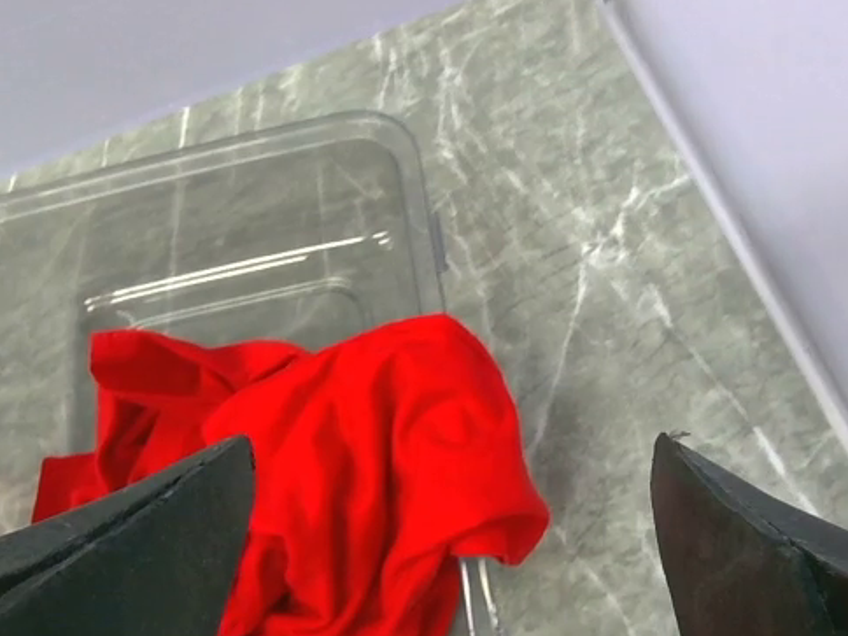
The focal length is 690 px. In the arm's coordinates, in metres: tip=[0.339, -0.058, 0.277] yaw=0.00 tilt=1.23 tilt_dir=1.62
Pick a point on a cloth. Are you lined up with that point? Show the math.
Cloth: at (386, 437)
Where the gripper would land, going straight down: (526, 549)
Error right in the image ≈ -0.068 m
Error up in the image ≈ 0.053 m
Image right, in the arm's axes = (cos(yaw), sin(yaw)) = (cos(0.00), sin(0.00)) = (1.000, 0.000)
Image up, in the arm's axes = (-sin(yaw), cos(yaw)) = (0.000, 1.000)
Move = error right × image right + error up × image up = -0.068 × (1.000, 0.000) + 0.053 × (0.000, 1.000) = (-0.068, 0.053) m
Target = tip + move = (0.339, -0.058) + (-0.068, 0.053) = (0.271, -0.005) m
Length of the move = √((-0.068)² + 0.053²) = 0.086 m
Lined up (within 0.02 m)? 0.086 ≥ 0.02, so no
